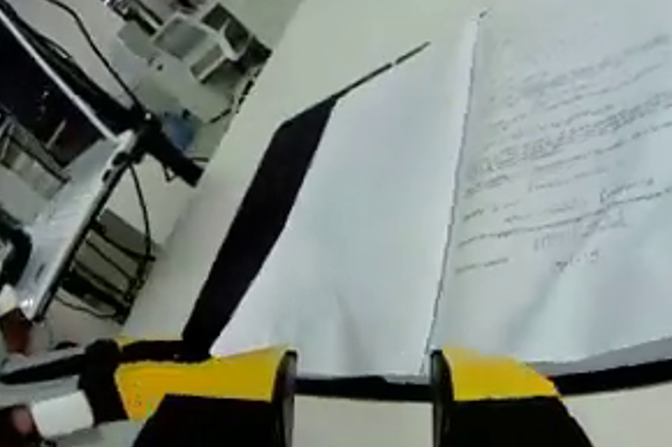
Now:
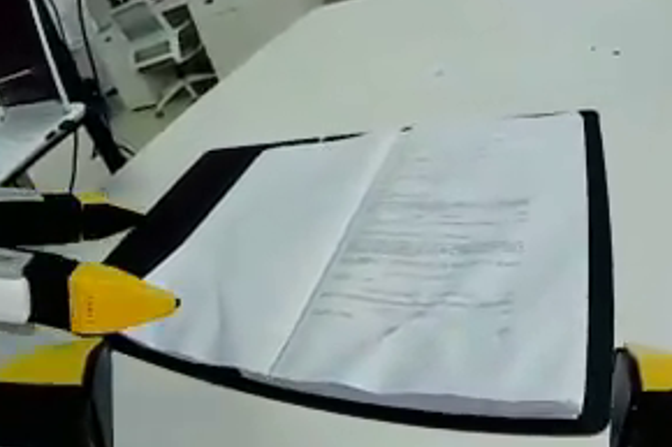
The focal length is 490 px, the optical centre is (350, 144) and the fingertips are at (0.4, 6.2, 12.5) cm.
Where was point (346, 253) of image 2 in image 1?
[470, 181]
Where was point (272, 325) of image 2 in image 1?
[408, 305]
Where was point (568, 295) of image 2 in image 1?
out of view
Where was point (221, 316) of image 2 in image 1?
[342, 312]
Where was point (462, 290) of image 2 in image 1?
[636, 178]
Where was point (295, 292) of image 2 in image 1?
[425, 253]
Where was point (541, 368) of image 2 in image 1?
out of view
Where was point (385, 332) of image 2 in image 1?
[557, 268]
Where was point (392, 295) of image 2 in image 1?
[548, 215]
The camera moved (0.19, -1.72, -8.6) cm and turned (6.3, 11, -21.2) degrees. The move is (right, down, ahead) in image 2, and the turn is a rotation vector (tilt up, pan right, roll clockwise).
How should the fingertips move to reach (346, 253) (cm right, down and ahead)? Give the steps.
In image 1: (470, 181)
Lens distortion: small
Without the rotation = (470, 181) rotated by (-6.3, -11, 21.2) degrees = (346, 257)
Disparity in y = 257 - 253 = 4 px, too small to triangulate
Depth ~ 36.1 cm
Right of the camera ~ -0.3 cm
Down from the camera ~ 8.2 cm
From the fingertips = (right, down, depth) - fingertips = (-0.3, 8.2, 36.1) - (0.4, 6.2, 12.5) = (-0.7, 2.0, 23.6) cm
Would the fingertips close on that exact spot? no
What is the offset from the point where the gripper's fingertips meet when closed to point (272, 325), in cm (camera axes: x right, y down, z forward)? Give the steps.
In image 1: (408, 305)
Lens distortion: too large to triangulate
Depth ~ 31.7 cm
Right of the camera ~ -5.4 cm
Down from the camera ~ 12.4 cm
From the fingertips = (right, down, depth) - fingertips = (-5.4, 12.4, 31.7) - (0.4, 6.2, 12.5) = (-5.8, 6.2, 19.2) cm
Would the fingertips close on that exact spot? no
